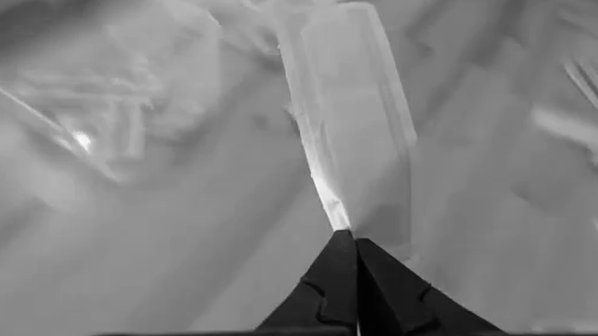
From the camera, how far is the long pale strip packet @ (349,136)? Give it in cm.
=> 12.7
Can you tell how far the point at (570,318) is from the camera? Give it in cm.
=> 23.8
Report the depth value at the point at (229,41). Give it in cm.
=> 42.7
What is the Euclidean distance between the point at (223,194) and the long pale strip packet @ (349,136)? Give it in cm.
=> 19.6
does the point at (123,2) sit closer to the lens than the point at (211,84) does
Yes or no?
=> No
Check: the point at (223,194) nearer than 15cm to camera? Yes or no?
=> No
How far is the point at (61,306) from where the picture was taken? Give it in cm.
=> 25.2
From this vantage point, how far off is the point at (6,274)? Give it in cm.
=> 26.7
